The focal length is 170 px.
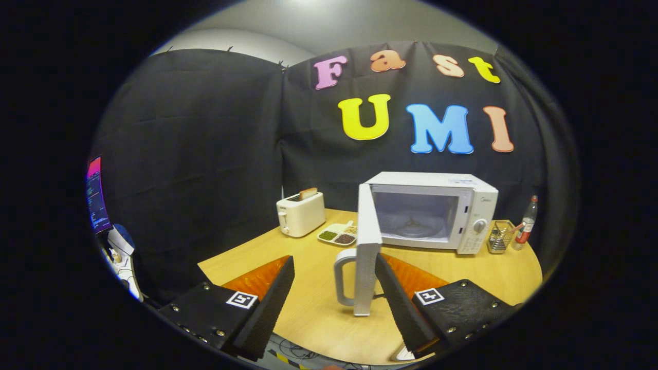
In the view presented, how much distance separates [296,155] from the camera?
3.540ft

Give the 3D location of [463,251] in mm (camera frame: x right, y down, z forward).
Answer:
(384, 202, 357)

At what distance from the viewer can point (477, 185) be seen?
1.105 ft

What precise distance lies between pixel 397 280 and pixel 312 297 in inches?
13.24

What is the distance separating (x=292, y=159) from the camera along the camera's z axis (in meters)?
1.087

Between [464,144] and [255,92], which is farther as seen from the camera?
[255,92]

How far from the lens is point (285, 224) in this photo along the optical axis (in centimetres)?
63.3

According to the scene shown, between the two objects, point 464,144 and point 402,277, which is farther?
point 464,144

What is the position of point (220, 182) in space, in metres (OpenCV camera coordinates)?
(-0.622, -0.059, 0.771)

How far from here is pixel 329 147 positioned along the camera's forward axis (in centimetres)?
98.5

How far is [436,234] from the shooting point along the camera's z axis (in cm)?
47.5

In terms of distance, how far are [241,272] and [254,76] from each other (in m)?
1.272

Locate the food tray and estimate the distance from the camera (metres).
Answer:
[337, 235], 0.640 metres

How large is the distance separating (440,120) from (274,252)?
1.022 m

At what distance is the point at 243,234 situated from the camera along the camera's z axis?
2.957 feet

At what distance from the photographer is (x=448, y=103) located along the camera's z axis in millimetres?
612

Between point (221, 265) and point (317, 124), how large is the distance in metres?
1.007

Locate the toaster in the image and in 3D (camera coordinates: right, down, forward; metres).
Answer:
(300, 213), at (-0.125, 0.093, 0.627)

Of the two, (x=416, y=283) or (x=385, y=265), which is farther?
(x=385, y=265)

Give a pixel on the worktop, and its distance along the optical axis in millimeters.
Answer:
[308, 308], 288 millimeters
